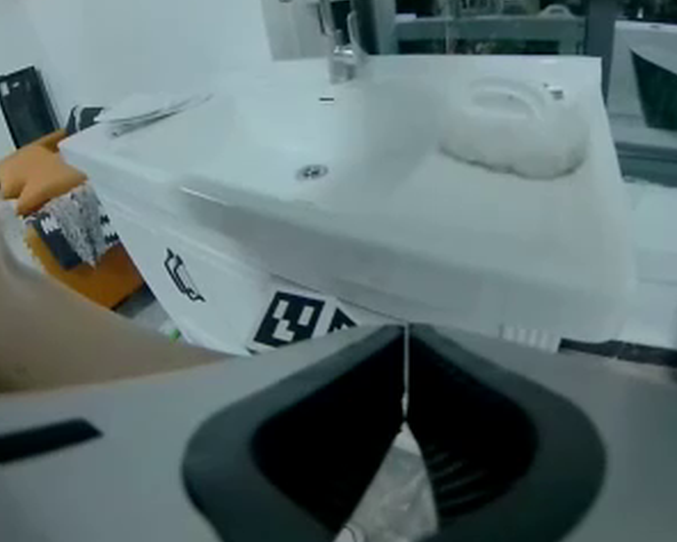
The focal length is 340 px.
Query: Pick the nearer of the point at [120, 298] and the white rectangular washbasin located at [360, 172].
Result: Should be the white rectangular washbasin located at [360, 172].
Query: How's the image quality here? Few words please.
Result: Soft and slightly blurry, with a cool tint
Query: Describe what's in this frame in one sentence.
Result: A gripper holding something pale and crinkled is in front of a white sink with a metal tap, with a fluffy white item on the right of the sink top and orange items off to the left.
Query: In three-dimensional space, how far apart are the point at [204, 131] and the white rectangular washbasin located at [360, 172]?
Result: That's roughly 42.6cm.
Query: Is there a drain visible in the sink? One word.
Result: Yes
